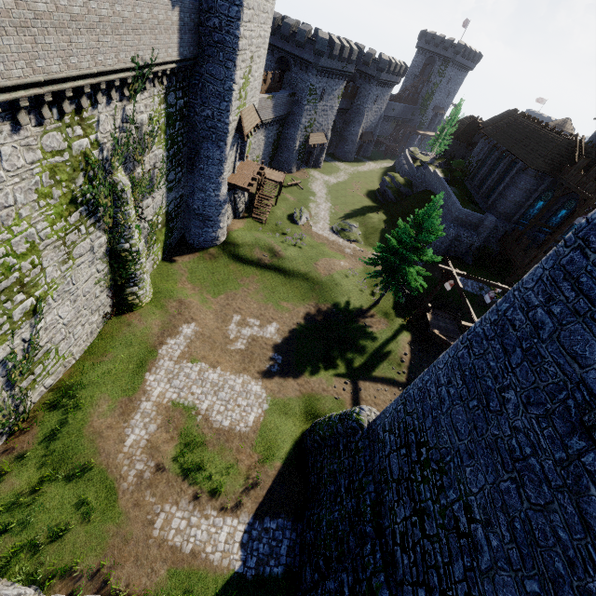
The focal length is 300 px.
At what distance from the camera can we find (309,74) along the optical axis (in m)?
39.2

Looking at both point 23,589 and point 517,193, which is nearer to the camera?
point 23,589

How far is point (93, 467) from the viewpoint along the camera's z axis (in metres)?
13.4

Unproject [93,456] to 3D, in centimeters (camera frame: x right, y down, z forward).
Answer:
(-939, 729, 1369)

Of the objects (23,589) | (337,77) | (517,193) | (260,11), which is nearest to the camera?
(23,589)

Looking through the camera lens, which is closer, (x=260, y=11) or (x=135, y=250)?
(x=135, y=250)

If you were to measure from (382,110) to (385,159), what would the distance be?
10434 millimetres

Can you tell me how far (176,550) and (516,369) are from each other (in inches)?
564

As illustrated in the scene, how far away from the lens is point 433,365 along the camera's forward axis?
10.2 m

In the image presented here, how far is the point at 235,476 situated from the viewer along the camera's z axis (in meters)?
14.8

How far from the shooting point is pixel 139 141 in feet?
52.1

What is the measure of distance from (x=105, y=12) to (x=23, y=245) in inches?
360

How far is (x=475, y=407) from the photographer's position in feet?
25.6

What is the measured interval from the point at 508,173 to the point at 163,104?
36542mm

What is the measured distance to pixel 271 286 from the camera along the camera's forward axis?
27375 millimetres

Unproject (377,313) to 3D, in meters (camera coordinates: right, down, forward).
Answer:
(7.42, 1.43, 27.77)

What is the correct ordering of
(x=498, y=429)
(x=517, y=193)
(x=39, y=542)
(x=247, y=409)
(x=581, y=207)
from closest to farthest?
(x=498, y=429) → (x=39, y=542) → (x=247, y=409) → (x=581, y=207) → (x=517, y=193)

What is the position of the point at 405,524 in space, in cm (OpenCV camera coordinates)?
(327, 690, 906)

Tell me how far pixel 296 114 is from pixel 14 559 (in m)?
48.5

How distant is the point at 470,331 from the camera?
350 inches

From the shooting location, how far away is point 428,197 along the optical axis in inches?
1645

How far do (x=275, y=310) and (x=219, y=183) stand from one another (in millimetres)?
11389

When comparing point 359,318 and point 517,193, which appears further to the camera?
point 517,193
